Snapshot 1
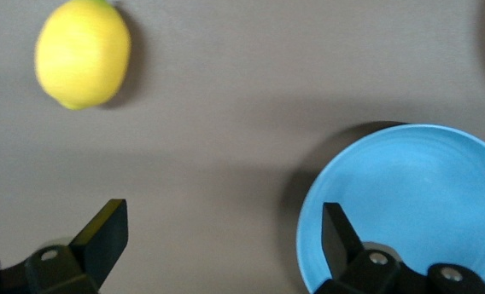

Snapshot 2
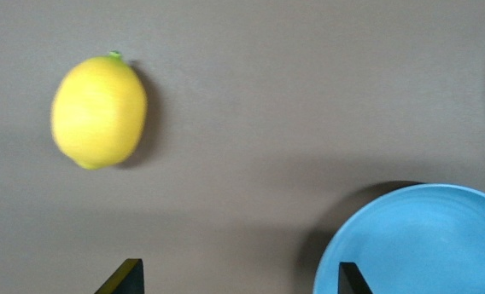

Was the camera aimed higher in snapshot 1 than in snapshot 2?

no

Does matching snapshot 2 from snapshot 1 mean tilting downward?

no

